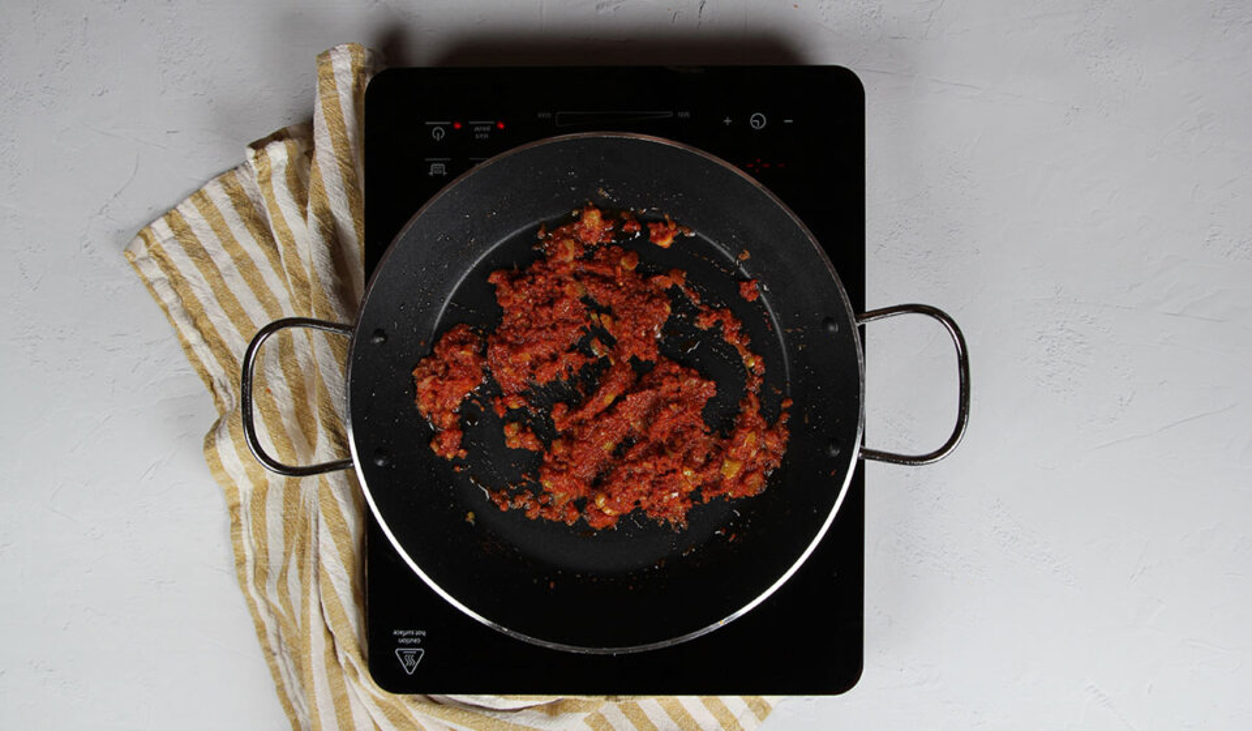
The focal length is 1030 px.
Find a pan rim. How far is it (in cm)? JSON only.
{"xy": [783, 575], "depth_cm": 56.5}
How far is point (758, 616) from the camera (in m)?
0.596
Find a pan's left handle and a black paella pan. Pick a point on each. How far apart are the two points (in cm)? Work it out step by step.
Pan's left handle: pixel (248, 397), depth: about 54.0 cm
Black paella pan: pixel (638, 551), depth: about 58.9 cm
Gap across the image: about 22.4 cm
Depth gap = 58.9 - 54.0 = 4.9 cm
Straight-line distance = sqrt(gap across the image^2 + depth gap^2) = sqrt(22.4^2 + 4.9^2) = 22.9 cm
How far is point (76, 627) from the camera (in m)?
0.641
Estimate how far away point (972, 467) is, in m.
0.623
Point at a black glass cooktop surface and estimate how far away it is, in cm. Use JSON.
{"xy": [797, 171], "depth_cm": 58.4}
